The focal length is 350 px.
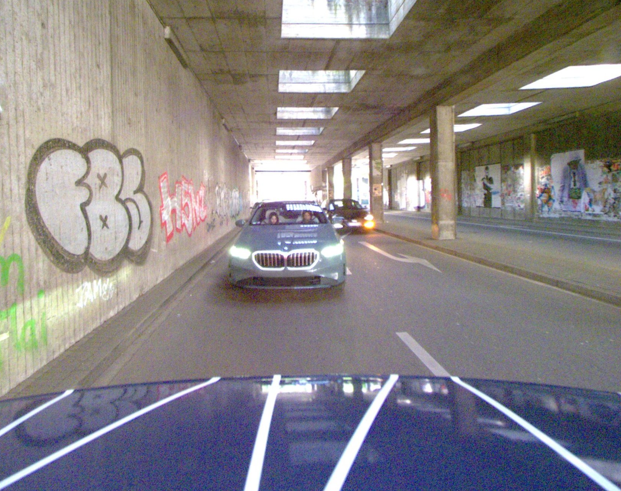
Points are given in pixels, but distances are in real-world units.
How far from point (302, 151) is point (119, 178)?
22.0 m

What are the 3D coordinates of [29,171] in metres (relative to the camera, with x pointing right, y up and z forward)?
(-2.47, 0.63, 2.74)

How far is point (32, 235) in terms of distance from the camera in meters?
2.83

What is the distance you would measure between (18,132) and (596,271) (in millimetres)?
9810

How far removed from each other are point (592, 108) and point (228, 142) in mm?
15221

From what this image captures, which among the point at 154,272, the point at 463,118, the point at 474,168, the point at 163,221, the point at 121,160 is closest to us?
the point at 121,160

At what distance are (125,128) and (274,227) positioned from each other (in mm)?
3610

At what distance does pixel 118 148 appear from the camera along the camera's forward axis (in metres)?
4.38

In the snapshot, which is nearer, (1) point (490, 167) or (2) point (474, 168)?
(1) point (490, 167)

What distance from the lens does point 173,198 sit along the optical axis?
6.91 meters

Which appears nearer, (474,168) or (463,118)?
(463,118)

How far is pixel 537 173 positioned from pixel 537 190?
892 millimetres

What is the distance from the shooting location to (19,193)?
2.63 m

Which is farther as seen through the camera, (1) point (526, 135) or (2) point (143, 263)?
(1) point (526, 135)

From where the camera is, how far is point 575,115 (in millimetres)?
15445

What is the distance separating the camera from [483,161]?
22.8m

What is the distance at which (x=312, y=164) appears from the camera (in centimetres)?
3452

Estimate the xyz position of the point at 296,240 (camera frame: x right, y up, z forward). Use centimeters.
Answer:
(-29, 10, 590)

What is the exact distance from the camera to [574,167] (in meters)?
16.3

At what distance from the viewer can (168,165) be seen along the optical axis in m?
6.68

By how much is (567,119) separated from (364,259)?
1337 cm

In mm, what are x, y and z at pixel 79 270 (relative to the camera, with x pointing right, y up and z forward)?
(-2479, -265, 3514)

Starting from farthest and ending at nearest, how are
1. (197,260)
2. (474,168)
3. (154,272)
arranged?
(474,168), (197,260), (154,272)
